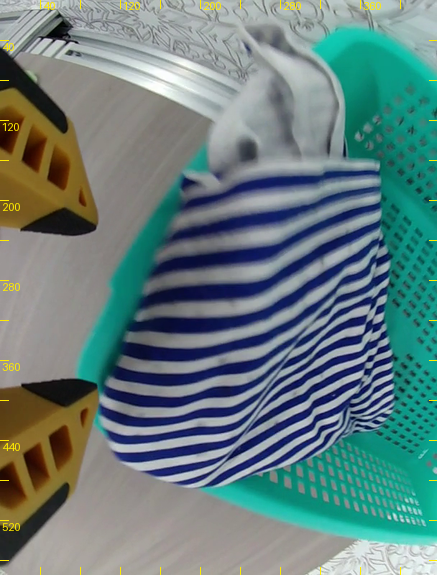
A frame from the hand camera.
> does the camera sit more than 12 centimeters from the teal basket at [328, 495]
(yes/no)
Yes
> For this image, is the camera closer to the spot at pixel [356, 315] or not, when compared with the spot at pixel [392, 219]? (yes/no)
Yes
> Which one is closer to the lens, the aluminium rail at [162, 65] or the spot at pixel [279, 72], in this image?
The spot at pixel [279, 72]
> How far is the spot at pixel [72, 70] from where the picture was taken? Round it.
19 centimeters
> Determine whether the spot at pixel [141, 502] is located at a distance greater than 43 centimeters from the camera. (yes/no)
No
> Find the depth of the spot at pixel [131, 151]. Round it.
20 centimeters
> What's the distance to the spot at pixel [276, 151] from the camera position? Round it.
10 centimeters
